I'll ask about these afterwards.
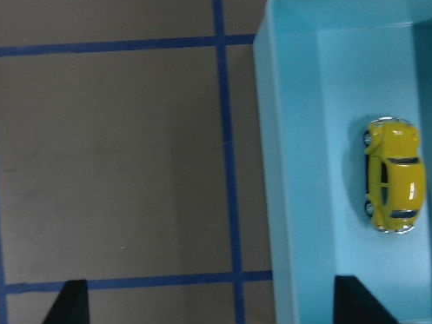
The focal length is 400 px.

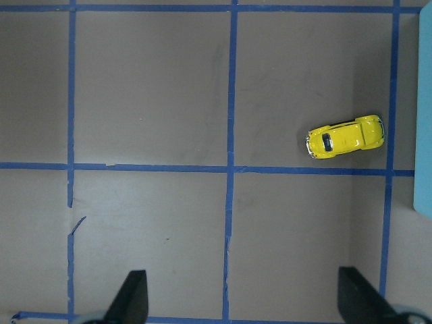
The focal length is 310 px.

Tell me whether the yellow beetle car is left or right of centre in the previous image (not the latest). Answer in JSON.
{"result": "right"}

